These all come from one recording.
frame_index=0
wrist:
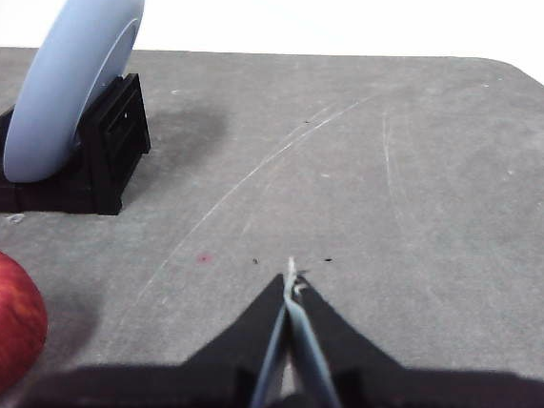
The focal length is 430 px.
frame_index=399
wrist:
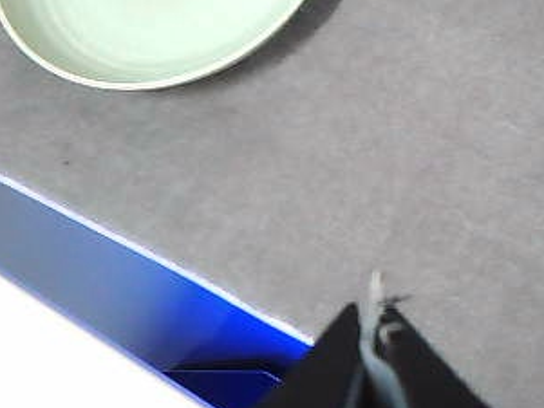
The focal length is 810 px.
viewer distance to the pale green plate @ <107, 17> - 46.6 cm
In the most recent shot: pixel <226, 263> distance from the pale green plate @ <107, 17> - 16.1 cm
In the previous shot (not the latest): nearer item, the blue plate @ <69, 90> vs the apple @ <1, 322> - the apple
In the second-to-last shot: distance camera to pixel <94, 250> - 31.7 cm
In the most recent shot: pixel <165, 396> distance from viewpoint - 39.7 cm
